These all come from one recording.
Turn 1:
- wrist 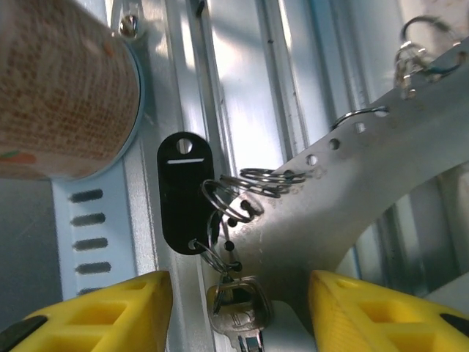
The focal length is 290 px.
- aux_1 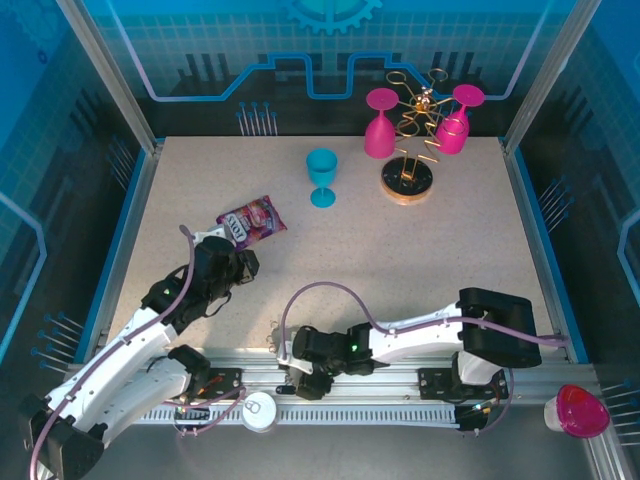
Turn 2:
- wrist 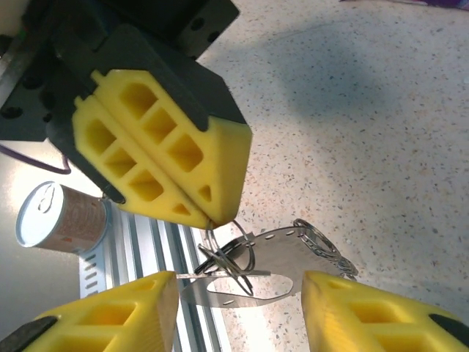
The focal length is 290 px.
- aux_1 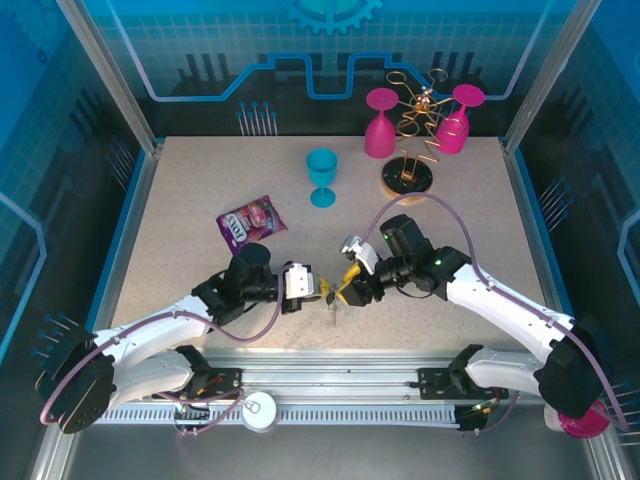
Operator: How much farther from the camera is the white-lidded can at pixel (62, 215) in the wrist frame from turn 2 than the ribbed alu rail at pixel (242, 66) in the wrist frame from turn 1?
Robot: 18 cm.
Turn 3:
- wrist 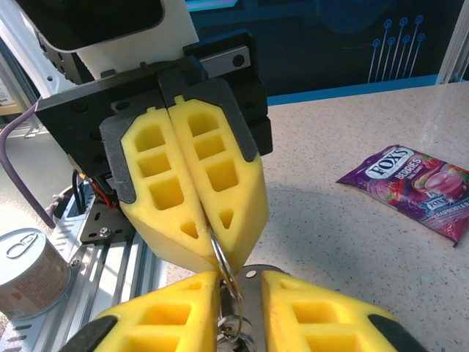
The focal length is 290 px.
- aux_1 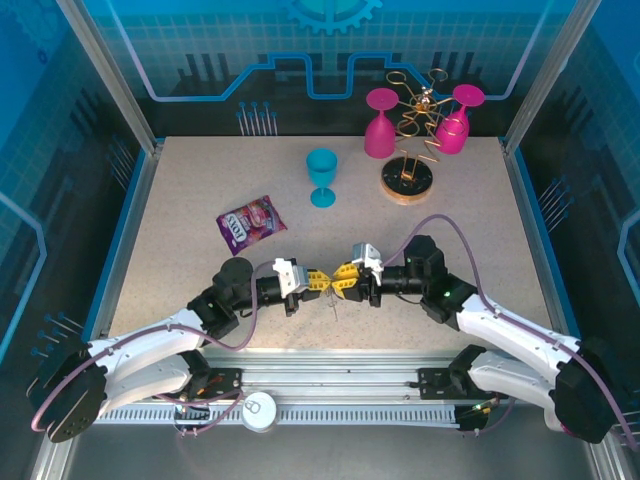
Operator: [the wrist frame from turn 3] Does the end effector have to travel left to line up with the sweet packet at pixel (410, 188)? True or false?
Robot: False.
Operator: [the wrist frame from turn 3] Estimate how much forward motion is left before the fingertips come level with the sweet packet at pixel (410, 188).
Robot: 26 cm.
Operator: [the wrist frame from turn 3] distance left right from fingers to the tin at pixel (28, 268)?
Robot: Left: 20 cm.
